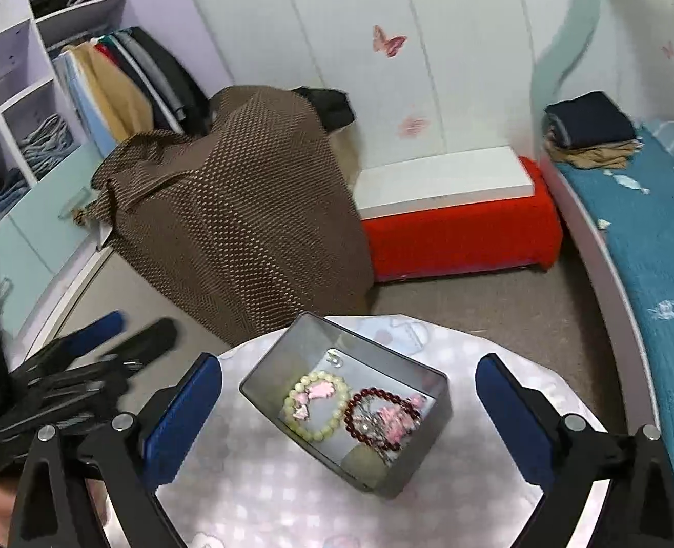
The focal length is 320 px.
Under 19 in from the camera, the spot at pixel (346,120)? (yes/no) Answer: No
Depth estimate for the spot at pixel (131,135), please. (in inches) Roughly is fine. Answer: 31 in.
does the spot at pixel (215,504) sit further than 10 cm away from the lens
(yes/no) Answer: Yes
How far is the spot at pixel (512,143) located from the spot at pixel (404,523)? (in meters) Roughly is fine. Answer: Around 1.28 m, point to point.
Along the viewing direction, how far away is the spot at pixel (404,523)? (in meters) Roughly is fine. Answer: It's about 0.18 m away.
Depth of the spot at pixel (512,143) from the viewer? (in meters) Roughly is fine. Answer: Around 1.04 m.
